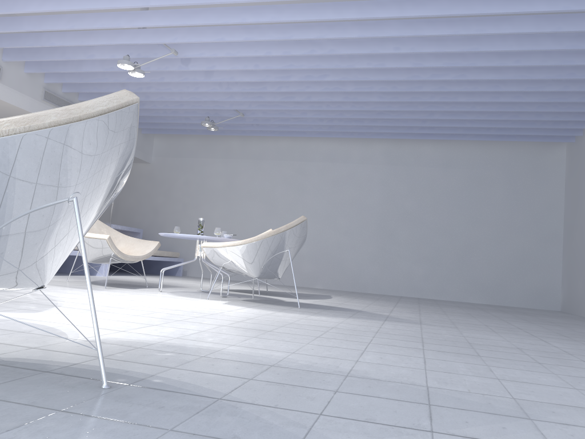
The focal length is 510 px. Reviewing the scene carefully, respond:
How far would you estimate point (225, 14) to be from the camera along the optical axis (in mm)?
4562

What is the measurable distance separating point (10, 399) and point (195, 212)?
8.10 m

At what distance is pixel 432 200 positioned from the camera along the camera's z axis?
8152 millimetres

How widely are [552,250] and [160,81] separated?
612 cm

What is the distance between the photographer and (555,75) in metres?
5.17

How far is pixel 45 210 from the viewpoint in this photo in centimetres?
126

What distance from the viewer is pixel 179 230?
4975 millimetres

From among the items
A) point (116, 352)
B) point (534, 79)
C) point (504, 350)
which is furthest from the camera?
point (534, 79)

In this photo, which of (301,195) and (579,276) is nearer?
(579,276)

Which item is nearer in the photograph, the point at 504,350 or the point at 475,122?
the point at 504,350

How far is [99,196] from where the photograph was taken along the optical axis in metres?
1.44

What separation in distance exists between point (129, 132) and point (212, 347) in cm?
95

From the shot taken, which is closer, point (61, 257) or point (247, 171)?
point (61, 257)

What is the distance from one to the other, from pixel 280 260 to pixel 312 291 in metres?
2.93

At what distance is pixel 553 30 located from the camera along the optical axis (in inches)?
166

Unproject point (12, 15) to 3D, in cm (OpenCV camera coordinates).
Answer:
(-337, -245, 610)

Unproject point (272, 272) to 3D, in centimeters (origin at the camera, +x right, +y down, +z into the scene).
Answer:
(-17, 44, 425)

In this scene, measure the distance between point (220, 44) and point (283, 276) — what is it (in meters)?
4.35

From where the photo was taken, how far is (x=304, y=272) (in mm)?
8514

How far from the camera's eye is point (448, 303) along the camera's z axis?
6912 millimetres

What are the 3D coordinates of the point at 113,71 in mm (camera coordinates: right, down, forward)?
(-2136, -1761, 6041)

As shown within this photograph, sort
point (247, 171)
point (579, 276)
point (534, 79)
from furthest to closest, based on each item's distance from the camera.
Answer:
point (247, 171) → point (579, 276) → point (534, 79)

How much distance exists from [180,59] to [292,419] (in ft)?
17.6
